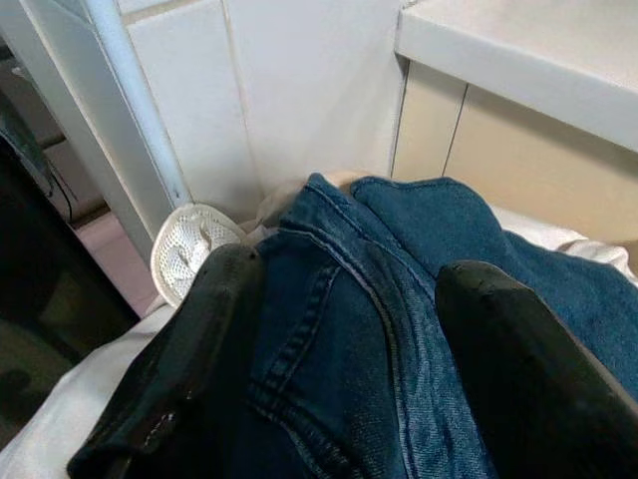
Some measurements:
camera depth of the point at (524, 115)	302 mm
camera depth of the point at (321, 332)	154 mm
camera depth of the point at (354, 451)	124 mm
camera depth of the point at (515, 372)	67 mm
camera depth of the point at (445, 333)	98 mm
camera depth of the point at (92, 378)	199 mm
